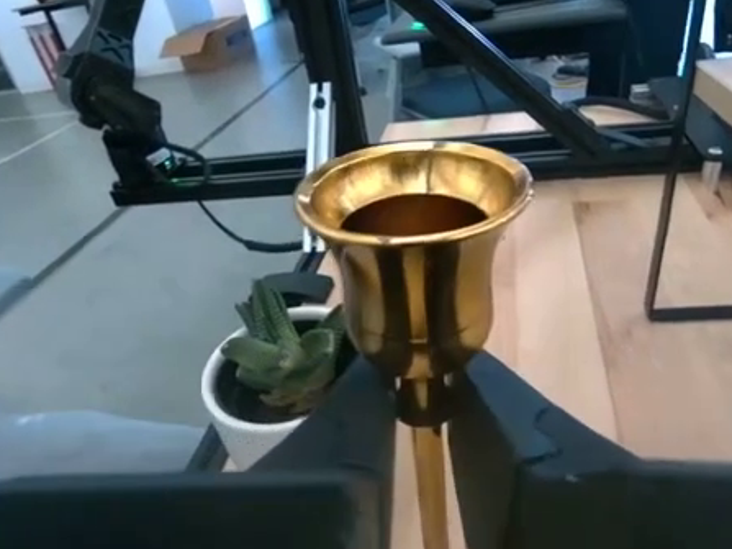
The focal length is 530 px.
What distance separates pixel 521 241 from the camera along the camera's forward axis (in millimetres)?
407

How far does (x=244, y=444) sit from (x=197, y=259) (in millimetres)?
2085

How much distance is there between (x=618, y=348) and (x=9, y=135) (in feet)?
16.909

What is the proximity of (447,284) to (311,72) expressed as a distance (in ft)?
1.417

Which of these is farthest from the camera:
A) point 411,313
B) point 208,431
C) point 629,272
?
point 629,272

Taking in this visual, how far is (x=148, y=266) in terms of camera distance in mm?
2206

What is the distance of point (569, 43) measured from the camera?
2.486ft

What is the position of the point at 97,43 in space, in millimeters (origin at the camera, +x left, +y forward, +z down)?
(260, 509, -223)

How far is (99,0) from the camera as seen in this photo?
0.510 metres

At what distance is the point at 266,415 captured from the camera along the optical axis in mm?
221

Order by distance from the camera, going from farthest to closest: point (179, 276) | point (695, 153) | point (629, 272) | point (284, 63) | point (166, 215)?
point (284, 63), point (166, 215), point (179, 276), point (695, 153), point (629, 272)

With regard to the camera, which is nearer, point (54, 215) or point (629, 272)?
point (629, 272)

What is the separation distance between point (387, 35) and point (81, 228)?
232.8cm

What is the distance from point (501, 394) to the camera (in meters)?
0.079

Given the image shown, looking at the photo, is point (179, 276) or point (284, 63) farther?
point (284, 63)

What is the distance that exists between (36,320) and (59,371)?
40.2 cm

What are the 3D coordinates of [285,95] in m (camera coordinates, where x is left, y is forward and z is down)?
(0.606, 4.004, -1.347)

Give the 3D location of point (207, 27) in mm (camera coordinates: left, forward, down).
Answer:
(1583, 5261, -2464)

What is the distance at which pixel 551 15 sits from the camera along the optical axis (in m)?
0.741

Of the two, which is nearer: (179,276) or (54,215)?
(179,276)

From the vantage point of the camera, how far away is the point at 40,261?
2419 mm

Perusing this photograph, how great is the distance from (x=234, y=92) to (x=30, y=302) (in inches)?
108.99

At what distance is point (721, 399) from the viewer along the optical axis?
0.262 metres
